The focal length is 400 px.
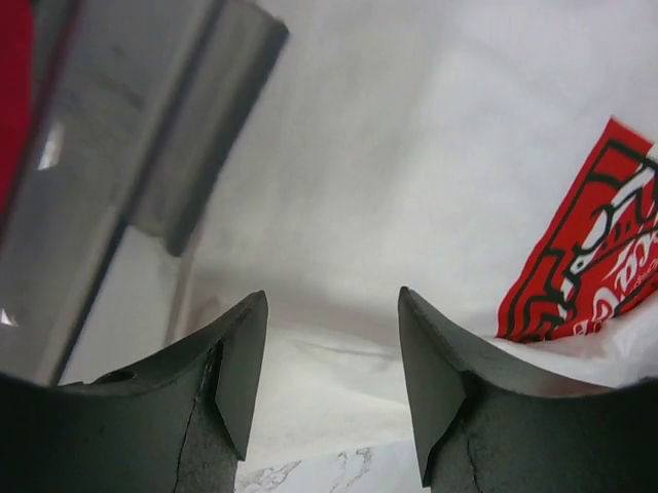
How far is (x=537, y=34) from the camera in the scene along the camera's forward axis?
0.190 metres

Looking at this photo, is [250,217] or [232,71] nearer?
[232,71]

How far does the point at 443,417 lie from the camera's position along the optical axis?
0.087 meters

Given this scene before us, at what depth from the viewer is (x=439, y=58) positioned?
0.173 metres

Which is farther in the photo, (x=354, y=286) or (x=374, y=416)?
(x=374, y=416)

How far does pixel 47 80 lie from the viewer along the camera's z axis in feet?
0.391

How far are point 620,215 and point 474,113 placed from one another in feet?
0.620

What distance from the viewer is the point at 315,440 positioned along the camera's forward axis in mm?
267

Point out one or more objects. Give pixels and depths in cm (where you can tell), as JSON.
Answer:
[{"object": "clear plastic bin wall", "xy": [124, 164]}, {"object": "cloth", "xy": [339, 338], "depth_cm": 23.0}]

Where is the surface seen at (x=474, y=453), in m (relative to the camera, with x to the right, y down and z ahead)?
(0.024, 0.035, 0.069)

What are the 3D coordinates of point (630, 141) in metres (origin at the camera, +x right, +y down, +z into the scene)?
(0.197, -0.071, 0.265)

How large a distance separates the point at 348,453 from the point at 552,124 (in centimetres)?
25.7

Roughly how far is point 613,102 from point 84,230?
28.4 cm

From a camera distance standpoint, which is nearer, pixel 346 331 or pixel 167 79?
pixel 167 79

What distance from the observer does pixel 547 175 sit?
243mm

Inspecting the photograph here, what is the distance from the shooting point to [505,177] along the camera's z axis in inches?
8.92

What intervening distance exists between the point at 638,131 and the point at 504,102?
132 mm

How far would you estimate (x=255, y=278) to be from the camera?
18.6 cm
